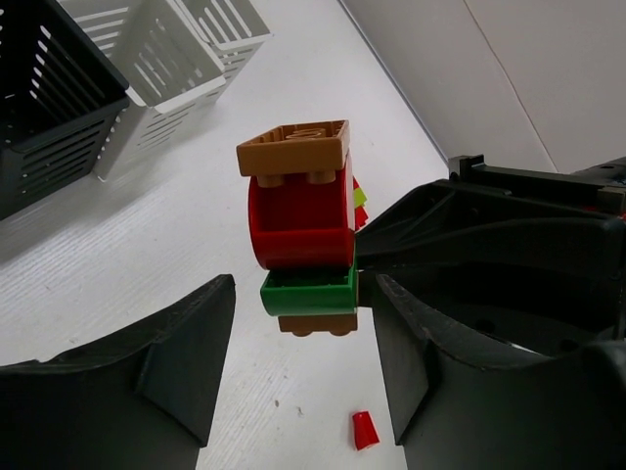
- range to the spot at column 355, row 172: 53.7 cm.
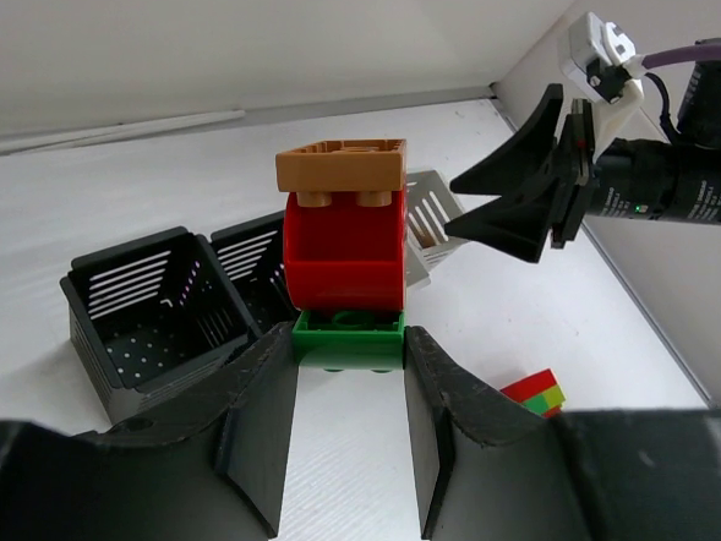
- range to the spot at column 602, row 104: 29.9 cm.
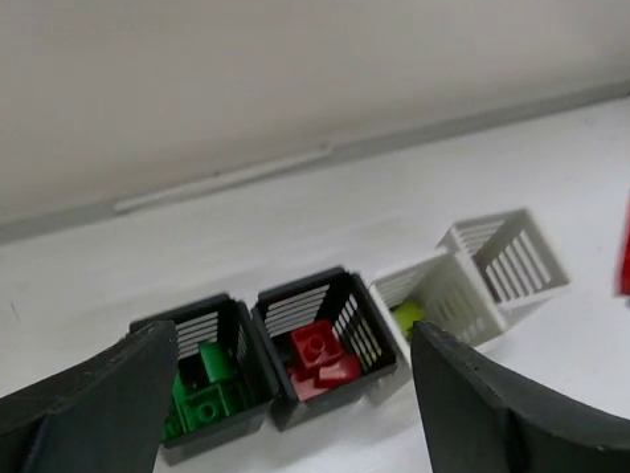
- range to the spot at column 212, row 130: 50.4 cm.
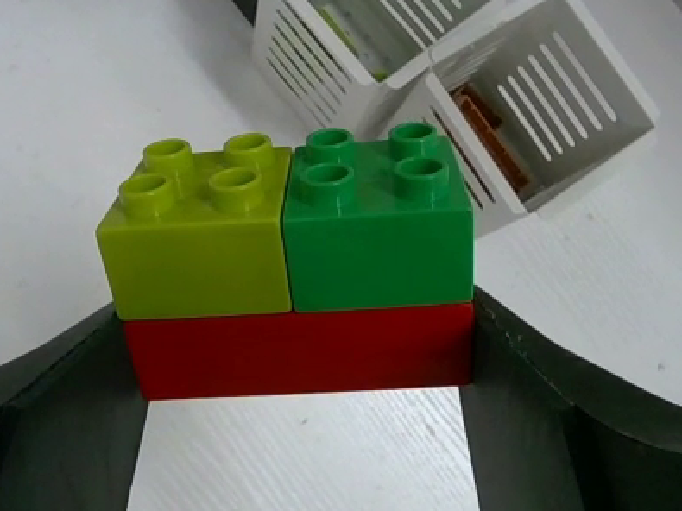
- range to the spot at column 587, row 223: 39.8 cm.
